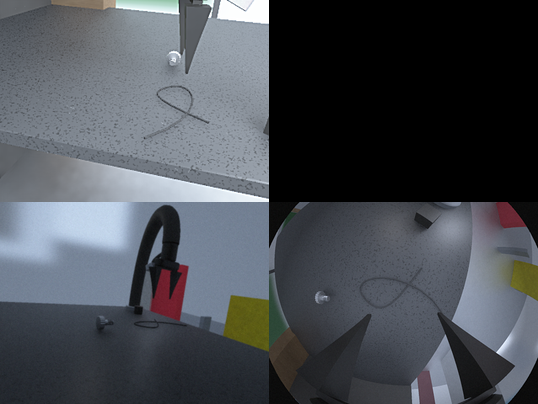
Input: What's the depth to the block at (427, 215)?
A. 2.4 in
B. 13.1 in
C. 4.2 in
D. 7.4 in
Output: C.
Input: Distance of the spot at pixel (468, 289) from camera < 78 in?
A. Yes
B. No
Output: A.
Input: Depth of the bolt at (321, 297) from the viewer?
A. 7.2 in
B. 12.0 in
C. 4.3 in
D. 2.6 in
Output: A.
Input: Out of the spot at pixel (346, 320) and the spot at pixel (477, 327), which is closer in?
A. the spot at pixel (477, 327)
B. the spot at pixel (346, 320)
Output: B.
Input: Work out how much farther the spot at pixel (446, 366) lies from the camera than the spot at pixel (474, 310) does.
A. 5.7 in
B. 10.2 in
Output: B.
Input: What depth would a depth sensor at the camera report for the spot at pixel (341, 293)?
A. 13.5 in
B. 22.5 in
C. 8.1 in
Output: C.
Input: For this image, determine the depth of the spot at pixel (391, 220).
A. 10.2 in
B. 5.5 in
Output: B.
